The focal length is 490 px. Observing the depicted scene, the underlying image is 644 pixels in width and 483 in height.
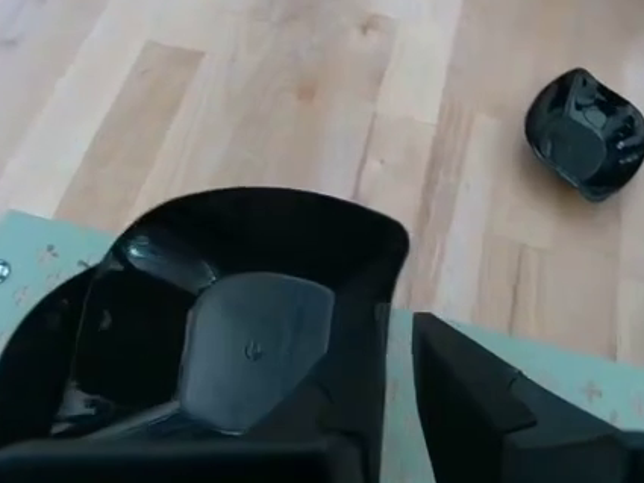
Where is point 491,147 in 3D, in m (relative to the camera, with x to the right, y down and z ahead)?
(0.126, -0.069, 0.357)

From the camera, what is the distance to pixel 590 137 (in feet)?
1.089

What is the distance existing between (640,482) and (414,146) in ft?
1.105

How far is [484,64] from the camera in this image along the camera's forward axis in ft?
1.271

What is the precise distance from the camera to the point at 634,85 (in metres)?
0.381

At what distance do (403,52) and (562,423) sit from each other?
1.239ft

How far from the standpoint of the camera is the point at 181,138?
0.357 m

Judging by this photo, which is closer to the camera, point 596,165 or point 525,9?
point 596,165

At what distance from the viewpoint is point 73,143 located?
1.163 feet

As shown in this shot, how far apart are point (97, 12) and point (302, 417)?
0.436m

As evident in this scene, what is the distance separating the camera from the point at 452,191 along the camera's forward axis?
34.2 cm

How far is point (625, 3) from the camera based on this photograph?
1.368 ft

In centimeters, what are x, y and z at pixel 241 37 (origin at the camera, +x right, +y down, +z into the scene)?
(-6.4, -16.3, 39.5)

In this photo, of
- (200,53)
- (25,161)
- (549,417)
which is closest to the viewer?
(549,417)

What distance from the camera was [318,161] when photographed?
0.351 metres

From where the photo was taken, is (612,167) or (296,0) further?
(296,0)

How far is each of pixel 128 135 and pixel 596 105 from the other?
0.335m

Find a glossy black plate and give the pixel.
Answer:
(311, 232)
